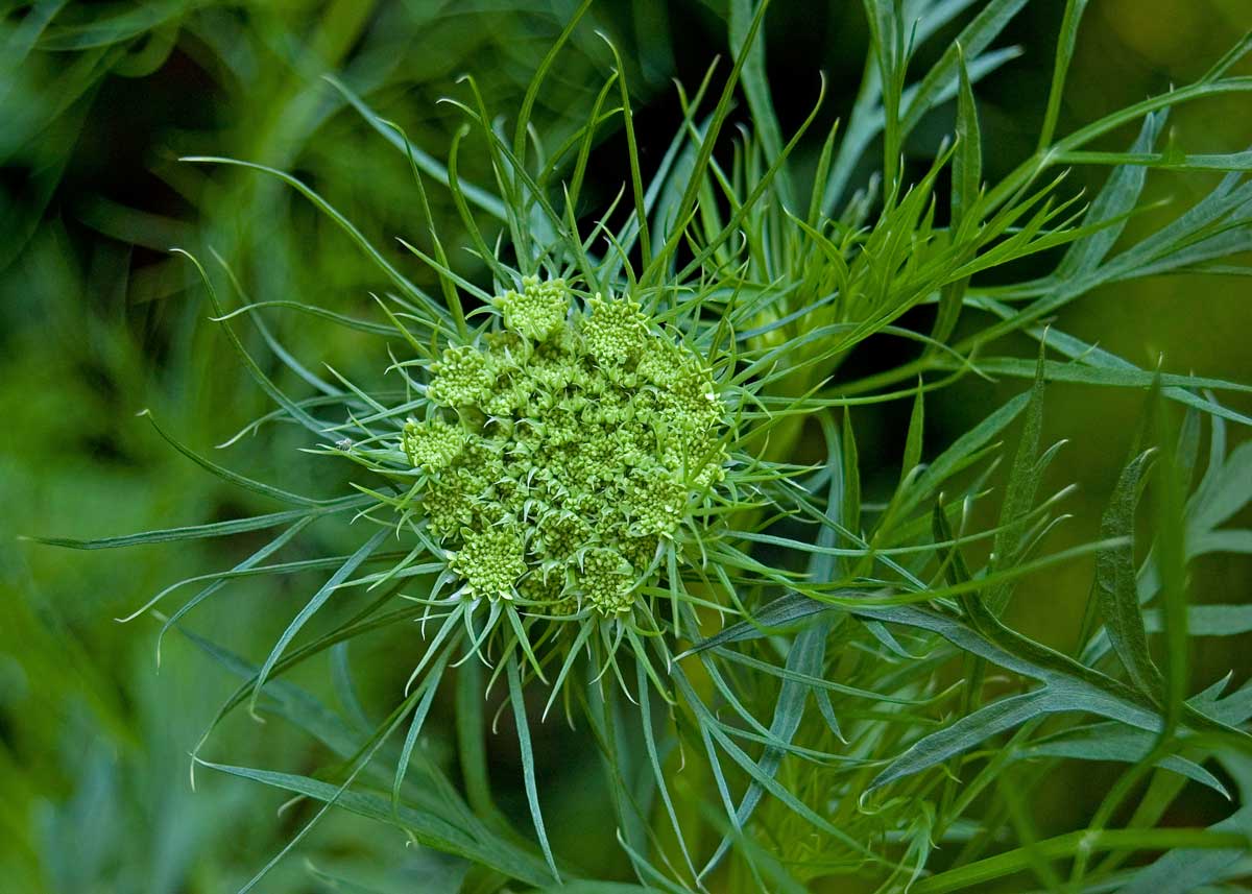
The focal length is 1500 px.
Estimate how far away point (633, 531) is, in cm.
21.4
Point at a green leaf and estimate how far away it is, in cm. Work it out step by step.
Position in the image: (1126, 581)
Edge pixels: (1126, 466), (1140, 692)
Apparent span = √((1140 - 1126)² + (692 - 466)²) = 226 px
Actual span ≈ 3.1 cm
Depth = focal length · actual span / apparent span = 1500 · 3.1 / 226 = 20.6 cm
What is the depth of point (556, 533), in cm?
21.8
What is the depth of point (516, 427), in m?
0.222
